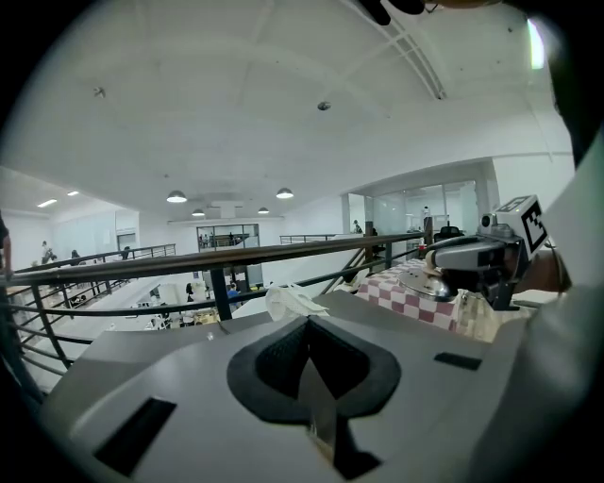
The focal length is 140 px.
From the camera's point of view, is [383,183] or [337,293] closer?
[337,293]

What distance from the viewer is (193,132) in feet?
6.701

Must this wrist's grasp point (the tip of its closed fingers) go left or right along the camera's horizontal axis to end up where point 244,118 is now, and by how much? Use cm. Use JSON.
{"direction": "left", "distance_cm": 115.1}

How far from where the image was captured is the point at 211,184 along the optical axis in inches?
169.79

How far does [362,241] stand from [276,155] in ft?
11.712

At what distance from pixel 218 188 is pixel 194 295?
504.5 cm

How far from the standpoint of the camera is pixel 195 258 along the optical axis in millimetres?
519

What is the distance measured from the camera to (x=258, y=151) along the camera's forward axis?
3.186m

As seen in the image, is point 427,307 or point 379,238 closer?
point 427,307

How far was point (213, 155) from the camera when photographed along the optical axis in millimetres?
2946

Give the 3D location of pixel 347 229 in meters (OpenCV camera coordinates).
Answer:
(1.269, -0.414, 4.023)

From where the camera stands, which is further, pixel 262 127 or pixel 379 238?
pixel 262 127

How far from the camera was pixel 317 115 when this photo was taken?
7.279 ft

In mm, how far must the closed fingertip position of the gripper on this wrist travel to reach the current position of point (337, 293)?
687

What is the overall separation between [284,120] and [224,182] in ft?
10.374

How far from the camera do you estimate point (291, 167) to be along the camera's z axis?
4.093m

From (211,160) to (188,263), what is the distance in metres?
4.039

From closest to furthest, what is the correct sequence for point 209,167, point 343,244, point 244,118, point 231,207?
point 343,244 → point 244,118 → point 209,167 → point 231,207

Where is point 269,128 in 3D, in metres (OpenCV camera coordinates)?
(-0.726, -2.435, 2.490)

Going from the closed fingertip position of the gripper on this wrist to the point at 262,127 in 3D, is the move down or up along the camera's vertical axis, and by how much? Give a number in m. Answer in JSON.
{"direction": "up", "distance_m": 2.479}

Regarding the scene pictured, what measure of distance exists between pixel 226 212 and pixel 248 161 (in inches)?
106.31

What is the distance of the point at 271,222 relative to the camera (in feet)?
21.754

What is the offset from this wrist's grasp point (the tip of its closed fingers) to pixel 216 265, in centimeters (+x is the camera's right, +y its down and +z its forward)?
(-39.1, 4.2, 45.7)

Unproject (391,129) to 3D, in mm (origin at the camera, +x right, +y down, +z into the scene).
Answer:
(1781, -2341, 2184)

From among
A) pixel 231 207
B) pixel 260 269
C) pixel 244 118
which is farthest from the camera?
pixel 260 269

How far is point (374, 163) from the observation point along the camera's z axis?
2663 mm

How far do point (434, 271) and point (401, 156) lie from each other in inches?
122.50
